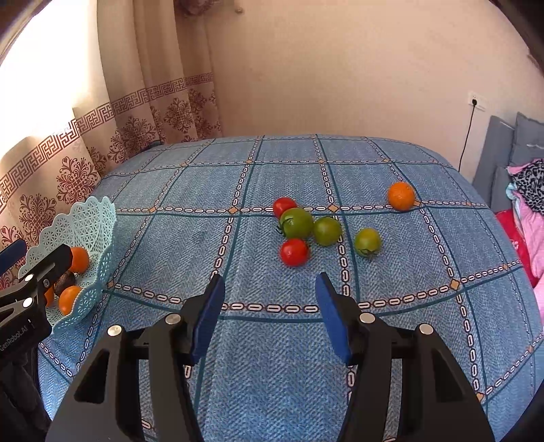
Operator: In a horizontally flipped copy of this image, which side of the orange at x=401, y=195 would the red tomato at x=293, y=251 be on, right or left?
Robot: Right
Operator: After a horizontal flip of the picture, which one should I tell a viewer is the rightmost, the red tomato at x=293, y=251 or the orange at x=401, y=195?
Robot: The red tomato
